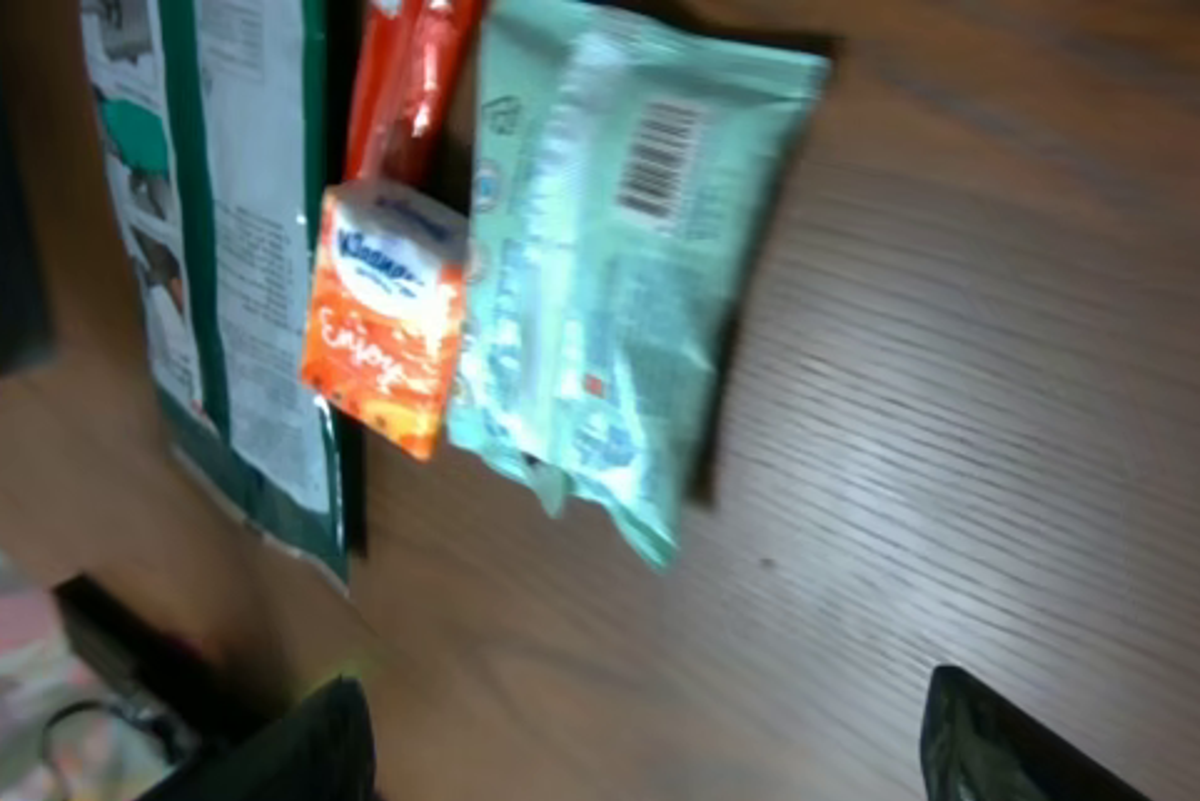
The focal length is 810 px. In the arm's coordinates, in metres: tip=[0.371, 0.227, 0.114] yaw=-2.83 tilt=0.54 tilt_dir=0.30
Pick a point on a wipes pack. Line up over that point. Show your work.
Wipes pack: at (619, 275)
Spot straight below the gripper: (907, 409)
Offset right in the image ≈ -0.064 m
Offset up in the image ≈ 0.029 m
Image right, in the arm's axes = (cos(yaw), sin(yaw)) = (cos(-2.83), sin(-2.83)) = (-0.952, -0.307)
Image up, in the arm's axes = (-sin(yaw), cos(yaw)) = (0.307, -0.952)
Move = offset right × image right + offset up × image up = -0.064 × (-0.952, -0.307) + 0.029 × (0.307, -0.952) = (0.070, -0.008) m
Target = tip + move = (0.371, 0.227) + (0.070, -0.008) = (0.441, 0.219) m
Length of the move = √(0.070² + (-0.008)²) = 0.070 m
Lined up already (within 0.02 m)? 0.070 ≥ 0.02, so no
